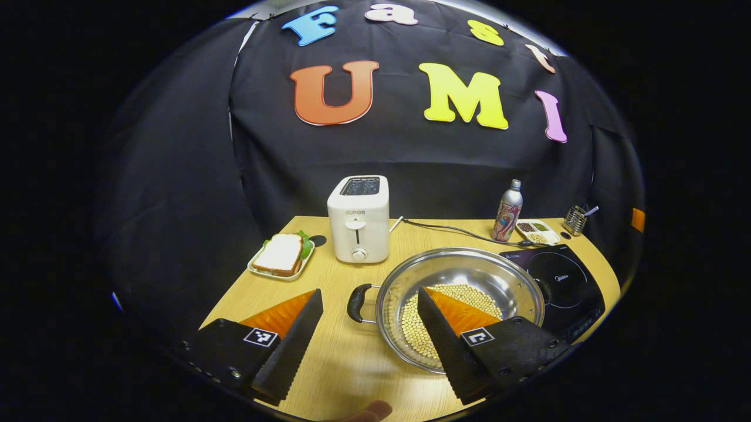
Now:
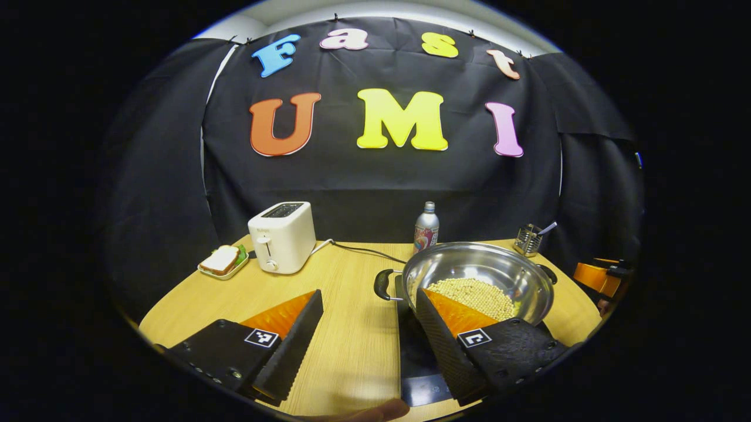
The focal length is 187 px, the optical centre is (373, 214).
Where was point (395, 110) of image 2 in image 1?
[458, 86]
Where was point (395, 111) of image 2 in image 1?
[459, 87]
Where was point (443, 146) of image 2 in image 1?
[505, 126]
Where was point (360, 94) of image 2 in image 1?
[422, 66]
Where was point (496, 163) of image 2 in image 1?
[547, 146]
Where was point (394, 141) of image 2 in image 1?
[461, 116]
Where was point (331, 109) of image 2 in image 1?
[391, 78]
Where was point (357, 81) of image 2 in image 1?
[416, 54]
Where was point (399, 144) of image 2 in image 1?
[466, 119]
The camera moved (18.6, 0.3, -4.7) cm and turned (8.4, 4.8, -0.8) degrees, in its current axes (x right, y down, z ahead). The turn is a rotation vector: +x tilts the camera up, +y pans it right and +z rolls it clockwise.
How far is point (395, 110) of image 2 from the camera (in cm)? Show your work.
Match in image 1: (458, 86)
Lens distortion: too large to triangulate
Depth by eye ~ 60.2 cm
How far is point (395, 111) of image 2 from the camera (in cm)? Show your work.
Match in image 1: (459, 87)
Lens distortion: too large to triangulate
Depth by eye ~ 60.3 cm
